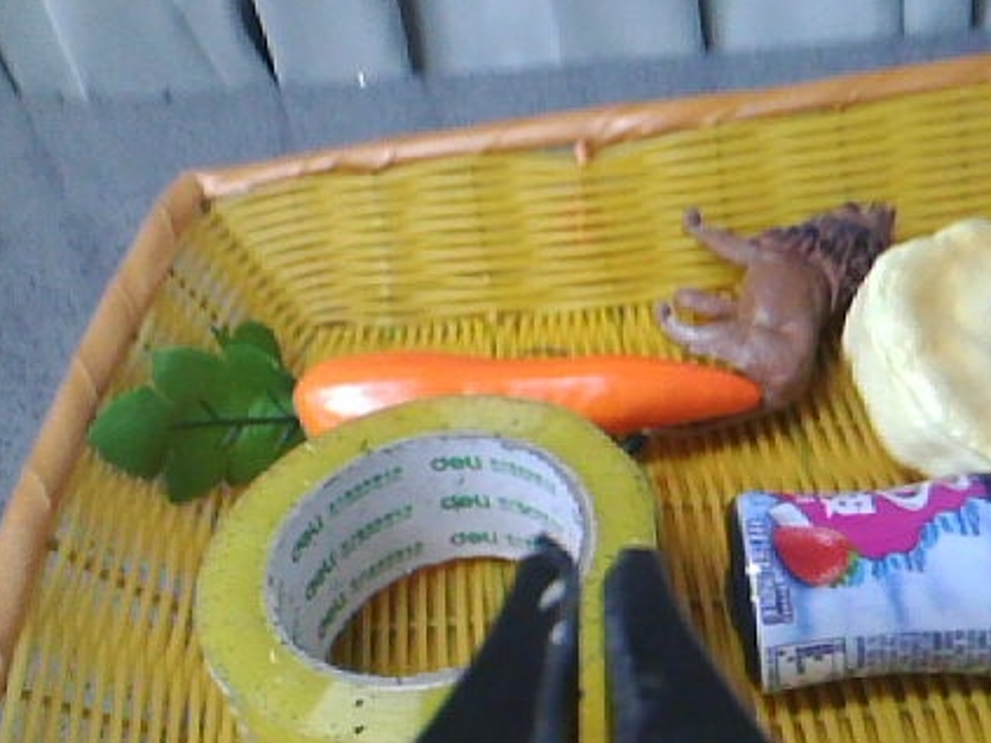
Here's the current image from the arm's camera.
side-to-side offset of the small bottle at pixel (950, 573) from fingertips
Answer in a sentence.
Answer:
Measured left/right from the fingertips, the small bottle at pixel (950, 573) sits 0.086 meters to the right.
Along the line the hand is pointing, how far ahead of the fingertips does the green leaf at pixel (132, 427) lie? Answer in a sentence.
Answer:
Along the gripper's pointing direction, the green leaf at pixel (132, 427) lies ahead of the fingertips by 0.201 meters.
Checking: how far is the small bottle at pixel (950, 573) from my camera right now? Answer in a sentence.
Answer:
Measured from the camera, the small bottle at pixel (950, 573) is 0.262 meters away.
